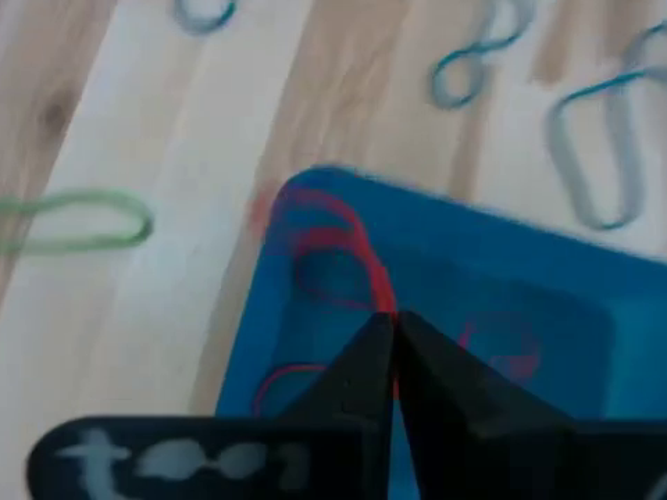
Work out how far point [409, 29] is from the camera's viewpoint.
22.8 cm

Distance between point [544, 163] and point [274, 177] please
13.7 cm

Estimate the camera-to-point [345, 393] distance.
6.6 cm

